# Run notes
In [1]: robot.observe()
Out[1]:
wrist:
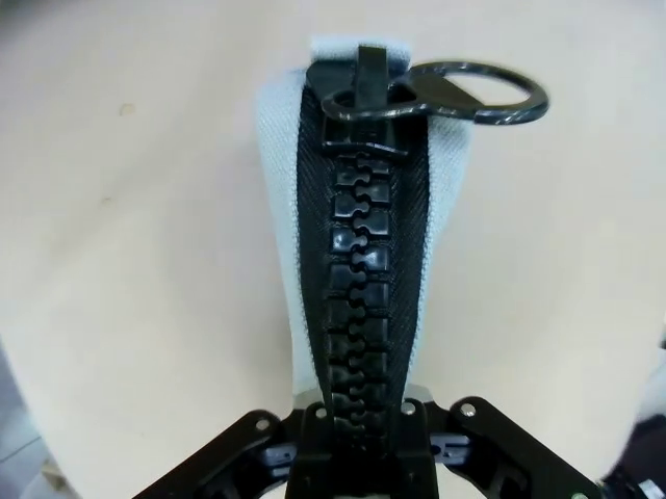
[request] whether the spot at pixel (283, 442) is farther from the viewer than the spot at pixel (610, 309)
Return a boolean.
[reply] false
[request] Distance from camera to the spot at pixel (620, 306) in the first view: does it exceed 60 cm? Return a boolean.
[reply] false
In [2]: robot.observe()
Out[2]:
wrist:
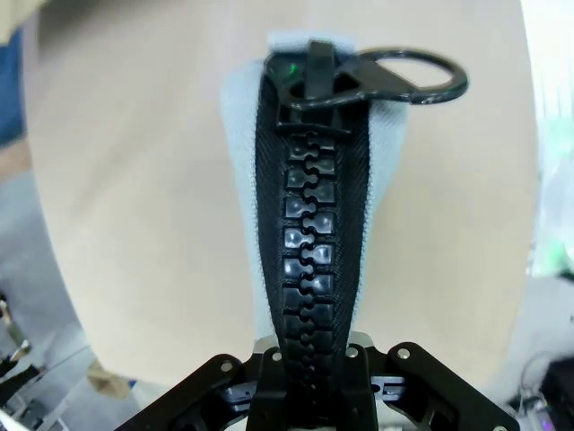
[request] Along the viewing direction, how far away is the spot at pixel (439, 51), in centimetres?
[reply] about 23.6 cm
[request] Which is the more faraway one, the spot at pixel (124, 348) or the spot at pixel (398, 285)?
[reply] the spot at pixel (124, 348)
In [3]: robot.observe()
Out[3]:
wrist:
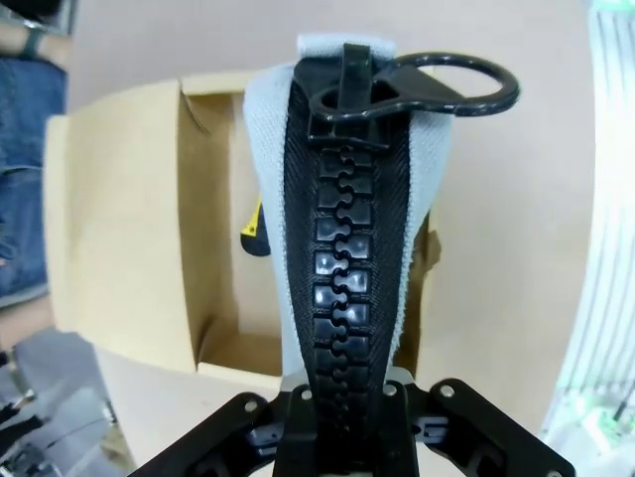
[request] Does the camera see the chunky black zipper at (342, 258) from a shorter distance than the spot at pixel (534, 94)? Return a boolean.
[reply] true
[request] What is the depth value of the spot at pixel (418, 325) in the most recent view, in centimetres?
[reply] about 25.4 cm
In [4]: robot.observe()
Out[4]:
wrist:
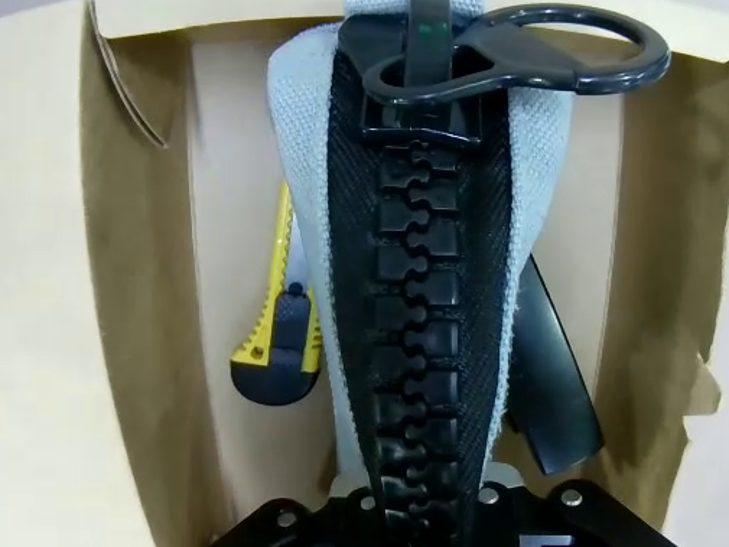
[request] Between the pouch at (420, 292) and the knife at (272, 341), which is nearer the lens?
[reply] the pouch
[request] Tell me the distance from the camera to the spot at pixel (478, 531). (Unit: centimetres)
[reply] about 8.9 cm
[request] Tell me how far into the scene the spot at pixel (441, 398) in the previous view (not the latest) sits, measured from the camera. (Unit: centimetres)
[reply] about 9.7 cm
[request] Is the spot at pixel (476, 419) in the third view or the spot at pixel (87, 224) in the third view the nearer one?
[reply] the spot at pixel (476, 419) in the third view
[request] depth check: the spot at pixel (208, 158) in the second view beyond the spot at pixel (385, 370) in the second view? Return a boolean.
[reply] true
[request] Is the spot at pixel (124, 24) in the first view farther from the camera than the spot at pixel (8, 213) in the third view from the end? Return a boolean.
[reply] false
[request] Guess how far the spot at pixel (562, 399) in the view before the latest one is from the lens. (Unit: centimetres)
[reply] about 44.4 cm
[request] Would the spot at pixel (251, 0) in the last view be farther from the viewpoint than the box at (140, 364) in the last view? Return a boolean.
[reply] false
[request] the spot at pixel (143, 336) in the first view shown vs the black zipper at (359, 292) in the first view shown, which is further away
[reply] the spot at pixel (143, 336) in the first view shown
